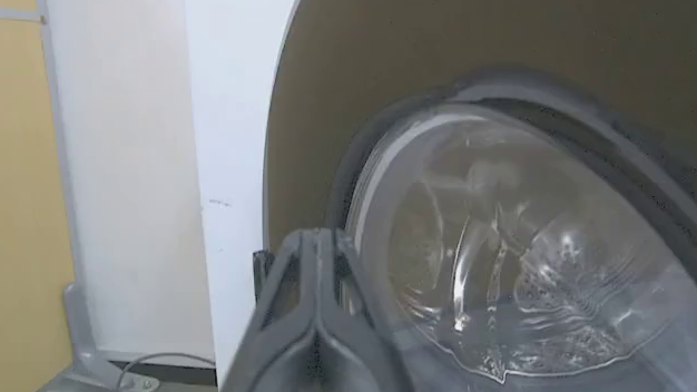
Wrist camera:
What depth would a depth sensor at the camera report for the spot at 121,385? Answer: About 108.2 centimetres.
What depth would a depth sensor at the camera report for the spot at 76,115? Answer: About 102.9 centimetres.
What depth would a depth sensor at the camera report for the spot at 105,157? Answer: About 104.3 centimetres.
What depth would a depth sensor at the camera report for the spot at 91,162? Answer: About 105.0 centimetres.
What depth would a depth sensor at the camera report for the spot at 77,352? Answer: About 109.5 centimetres.
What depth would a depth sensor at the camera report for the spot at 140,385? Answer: About 107.7 centimetres.
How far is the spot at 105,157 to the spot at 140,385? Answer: About 46.5 centimetres.
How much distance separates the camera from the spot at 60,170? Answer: About 104.7 centimetres.
